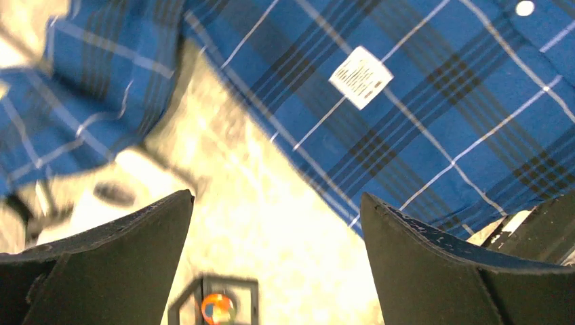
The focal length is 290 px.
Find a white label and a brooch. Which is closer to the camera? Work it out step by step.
White label: at (361, 76), depth ≈ 30.1 cm
Brooch: at (217, 308), depth ≈ 35.3 cm
Comparison: 30.1 < 35.3
Closer to the camera: white label
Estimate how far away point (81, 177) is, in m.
0.39
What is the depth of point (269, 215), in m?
0.34
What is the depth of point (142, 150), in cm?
35.9
